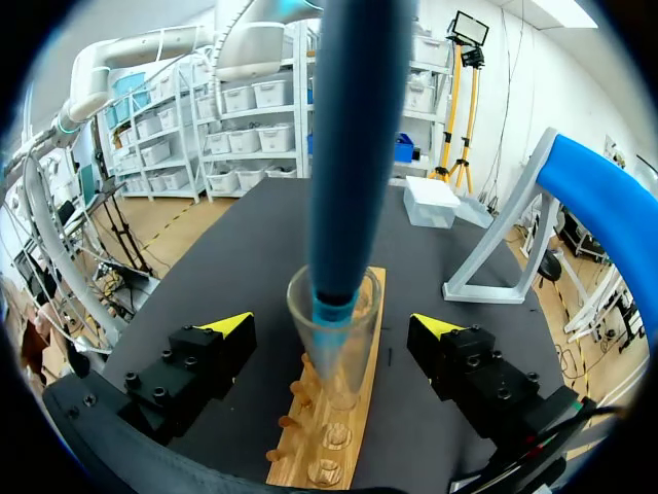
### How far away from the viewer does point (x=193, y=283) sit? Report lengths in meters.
0.304 meters

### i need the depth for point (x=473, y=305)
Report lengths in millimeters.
270 millimeters

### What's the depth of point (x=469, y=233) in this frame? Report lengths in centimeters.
42.1 centimeters

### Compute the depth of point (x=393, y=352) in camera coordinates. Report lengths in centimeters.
22.6 centimeters

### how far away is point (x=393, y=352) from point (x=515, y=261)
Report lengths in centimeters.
34.7 centimeters

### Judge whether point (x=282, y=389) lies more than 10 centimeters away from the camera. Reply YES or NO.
YES

